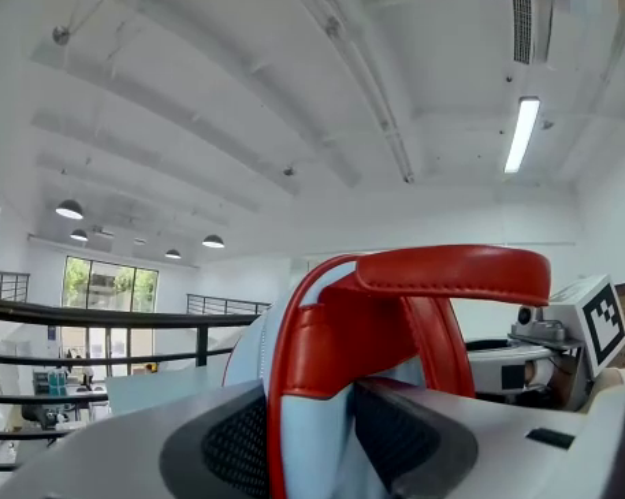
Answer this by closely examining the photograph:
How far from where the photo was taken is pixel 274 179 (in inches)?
190.99

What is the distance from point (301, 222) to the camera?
5480 millimetres

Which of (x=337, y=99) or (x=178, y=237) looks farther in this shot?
(x=178, y=237)

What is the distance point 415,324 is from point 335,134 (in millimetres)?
3831

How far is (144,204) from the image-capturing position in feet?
17.980

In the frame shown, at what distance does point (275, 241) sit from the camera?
19.422ft

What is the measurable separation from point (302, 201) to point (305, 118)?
2606 mm

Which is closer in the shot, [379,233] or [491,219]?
[491,219]

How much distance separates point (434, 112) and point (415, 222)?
2042mm

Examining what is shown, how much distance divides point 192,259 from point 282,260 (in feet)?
15.639

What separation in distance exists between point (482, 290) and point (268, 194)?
19.754ft

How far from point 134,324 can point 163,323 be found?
0.532 ft

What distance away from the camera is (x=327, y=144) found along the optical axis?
3583mm

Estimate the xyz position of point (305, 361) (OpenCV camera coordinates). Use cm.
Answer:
(-0.4, 5.9, 9.8)

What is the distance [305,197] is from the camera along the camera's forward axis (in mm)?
5536

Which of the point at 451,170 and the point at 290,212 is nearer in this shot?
the point at 451,170

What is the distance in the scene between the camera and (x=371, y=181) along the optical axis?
4.487 metres

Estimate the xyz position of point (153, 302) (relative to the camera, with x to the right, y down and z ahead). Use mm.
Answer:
(-6707, 2056, 7366)

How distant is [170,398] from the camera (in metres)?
0.630

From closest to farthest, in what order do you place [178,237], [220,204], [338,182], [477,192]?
[477,192]
[338,182]
[220,204]
[178,237]

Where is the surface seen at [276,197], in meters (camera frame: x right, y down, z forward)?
(-1.011, -1.487, 5.846)

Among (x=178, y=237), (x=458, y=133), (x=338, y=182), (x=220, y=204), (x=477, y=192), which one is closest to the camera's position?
(x=458, y=133)

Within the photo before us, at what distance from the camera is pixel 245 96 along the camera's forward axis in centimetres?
279.6
